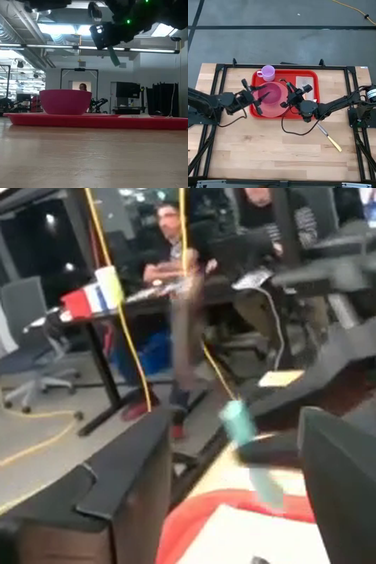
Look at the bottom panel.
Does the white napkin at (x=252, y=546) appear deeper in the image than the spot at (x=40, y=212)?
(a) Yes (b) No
(b) No
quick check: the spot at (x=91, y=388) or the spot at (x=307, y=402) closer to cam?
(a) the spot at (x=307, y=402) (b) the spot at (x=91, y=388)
(a) the spot at (x=307, y=402)
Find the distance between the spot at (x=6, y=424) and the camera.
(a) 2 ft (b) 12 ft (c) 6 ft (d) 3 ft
(b) 12 ft
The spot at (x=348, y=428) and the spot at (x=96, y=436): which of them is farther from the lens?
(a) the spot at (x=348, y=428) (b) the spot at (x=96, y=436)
(b) the spot at (x=96, y=436)
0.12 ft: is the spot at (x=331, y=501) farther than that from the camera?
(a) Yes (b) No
(a) Yes
